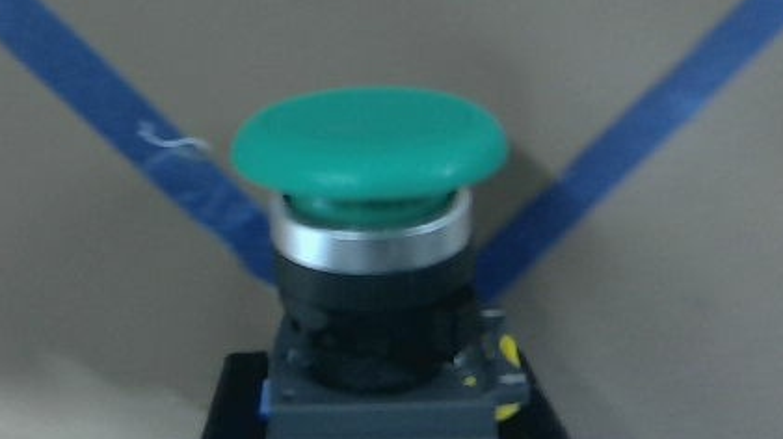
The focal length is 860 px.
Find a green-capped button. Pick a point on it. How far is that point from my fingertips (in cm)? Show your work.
Where the fingertips would meet: at (369, 402), depth ~ 16.0 cm
Green-capped button: at (369, 155), depth ~ 12.6 cm
Forward = object depth - fingertip depth = 12.6 - 16.0 = -3.4 cm
Right of the fingertips ~ -0.3 cm
Down from the fingertips ~ -4.8 cm
Distance = sqrt(forward**2 + right**2 + down**2) = sqrt((-3.4)**2 + (-0.3)**2 + (-4.8)**2) = 5.9 cm
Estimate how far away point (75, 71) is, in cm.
14.7
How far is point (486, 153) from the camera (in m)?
0.131
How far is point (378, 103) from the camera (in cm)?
14.4
